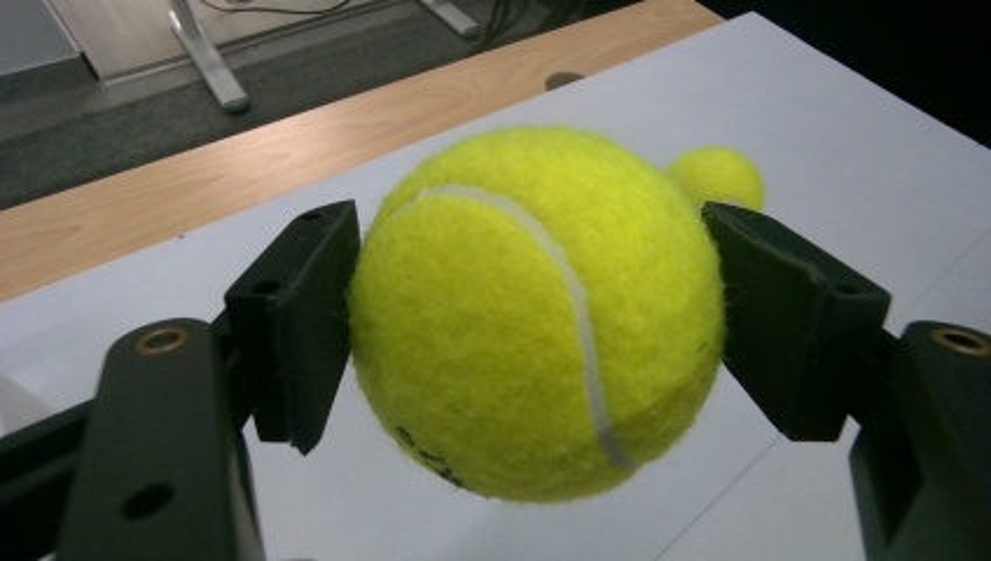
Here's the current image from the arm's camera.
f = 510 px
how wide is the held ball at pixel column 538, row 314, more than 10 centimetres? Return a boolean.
False
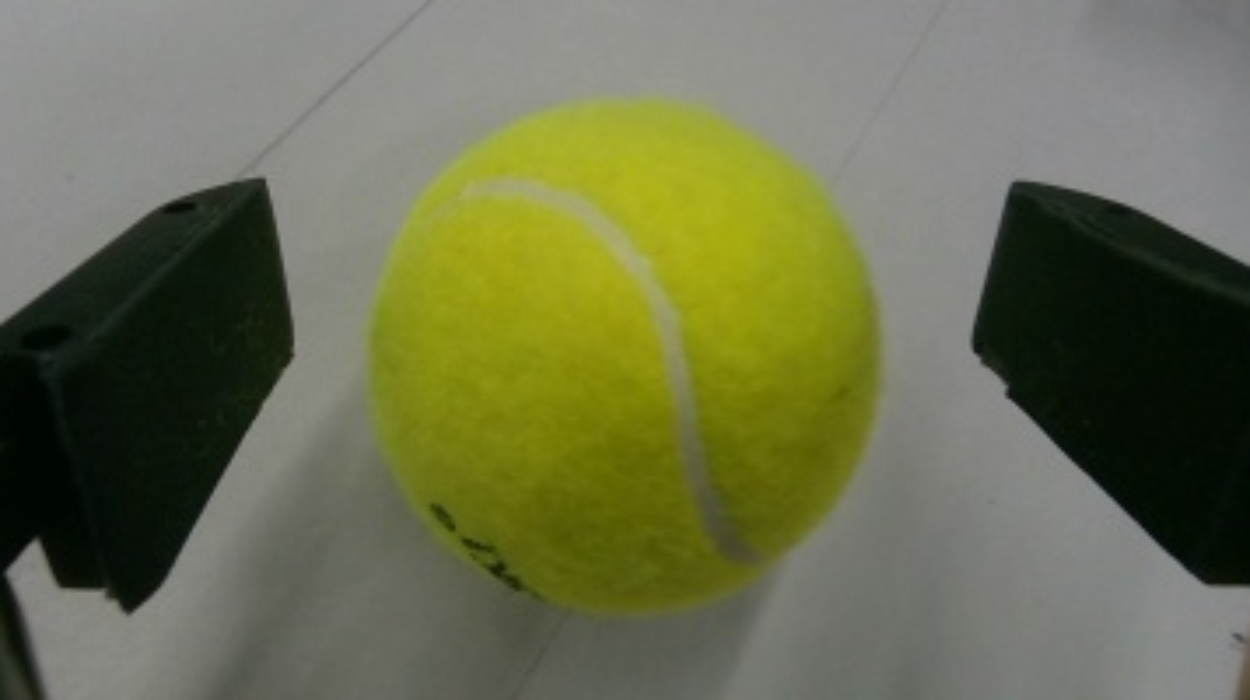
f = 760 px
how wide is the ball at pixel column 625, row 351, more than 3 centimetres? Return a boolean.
True
